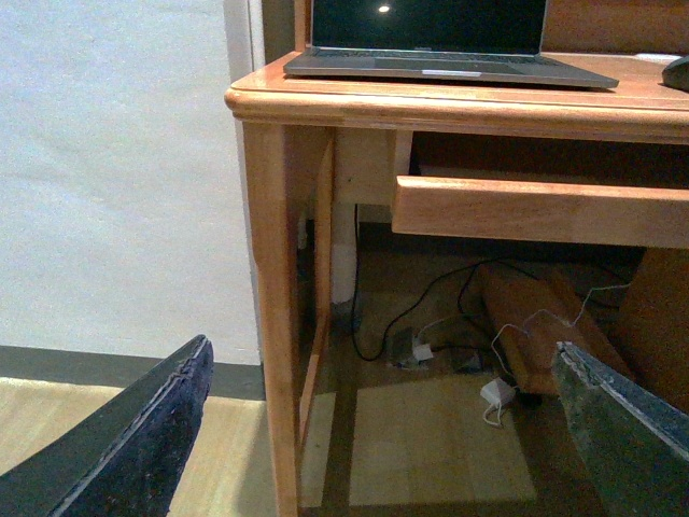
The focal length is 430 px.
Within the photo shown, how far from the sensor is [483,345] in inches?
44.47

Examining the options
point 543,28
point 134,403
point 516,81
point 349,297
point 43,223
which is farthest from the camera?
point 349,297

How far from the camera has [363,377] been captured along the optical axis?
103.3 centimetres

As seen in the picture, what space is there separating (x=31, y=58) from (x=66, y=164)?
0.156m

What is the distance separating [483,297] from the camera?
1.237m

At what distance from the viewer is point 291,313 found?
1.547ft

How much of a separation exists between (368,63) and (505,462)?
0.797 meters

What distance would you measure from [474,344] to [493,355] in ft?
0.189

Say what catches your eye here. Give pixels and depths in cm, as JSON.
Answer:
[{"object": "white adapter", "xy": [496, 392], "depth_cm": 97.1}, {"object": "desk leg", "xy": [271, 324], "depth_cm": 47.4}, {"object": "white wall", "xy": [118, 171], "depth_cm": 69.6}]

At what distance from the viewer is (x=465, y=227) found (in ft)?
1.117

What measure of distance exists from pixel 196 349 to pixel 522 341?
104.1 cm

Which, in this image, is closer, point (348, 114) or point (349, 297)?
point (348, 114)

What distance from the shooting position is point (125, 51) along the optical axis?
0.600 metres

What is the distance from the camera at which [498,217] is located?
333 millimetres

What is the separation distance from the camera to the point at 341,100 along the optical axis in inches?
12.83

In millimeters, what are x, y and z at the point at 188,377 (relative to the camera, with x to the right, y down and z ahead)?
(-31, 23, 86)

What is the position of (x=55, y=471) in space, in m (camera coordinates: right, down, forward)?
(-0.041, 0.029, 0.061)

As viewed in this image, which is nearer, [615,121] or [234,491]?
[615,121]
